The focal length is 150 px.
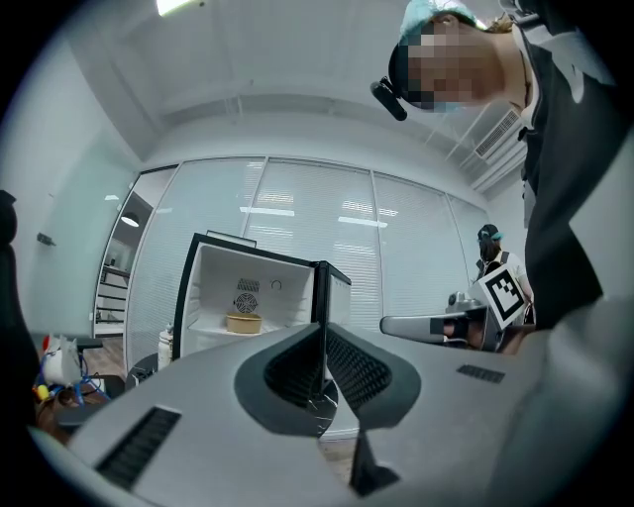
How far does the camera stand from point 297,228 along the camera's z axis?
113.4 centimetres

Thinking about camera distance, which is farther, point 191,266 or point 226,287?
point 226,287

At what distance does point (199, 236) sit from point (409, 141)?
9.268ft

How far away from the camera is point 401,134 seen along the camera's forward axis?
1.834 m

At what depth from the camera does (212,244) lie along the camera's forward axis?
1.217ft

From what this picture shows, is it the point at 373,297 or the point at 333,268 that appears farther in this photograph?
the point at 373,297

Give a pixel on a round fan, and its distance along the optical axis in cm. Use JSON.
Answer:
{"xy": [246, 298], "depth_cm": 56.1}

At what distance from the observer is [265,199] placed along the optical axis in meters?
1.189

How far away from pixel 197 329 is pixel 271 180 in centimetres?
129.0

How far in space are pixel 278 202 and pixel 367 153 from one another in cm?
120.7

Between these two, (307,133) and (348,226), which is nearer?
(348,226)

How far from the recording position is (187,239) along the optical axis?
0.997 m

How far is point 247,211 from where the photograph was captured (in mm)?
1128

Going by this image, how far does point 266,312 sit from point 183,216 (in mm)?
1235

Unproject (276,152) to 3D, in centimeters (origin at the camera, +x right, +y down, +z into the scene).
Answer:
(-44.7, -105.2, 137.5)

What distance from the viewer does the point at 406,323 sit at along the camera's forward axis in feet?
0.451

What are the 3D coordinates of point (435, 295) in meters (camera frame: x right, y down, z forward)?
(1.018, 0.379, 1.094)

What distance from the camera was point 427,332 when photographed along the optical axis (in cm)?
12.4
